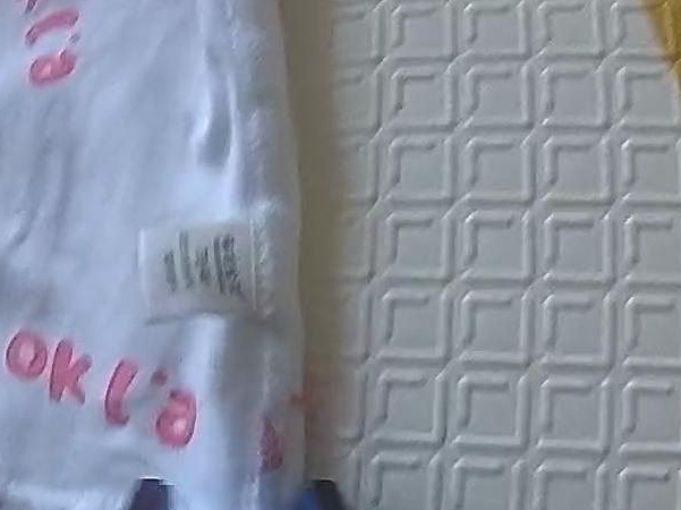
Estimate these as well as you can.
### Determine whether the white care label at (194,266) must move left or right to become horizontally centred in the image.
right

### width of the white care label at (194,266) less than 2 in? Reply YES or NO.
YES

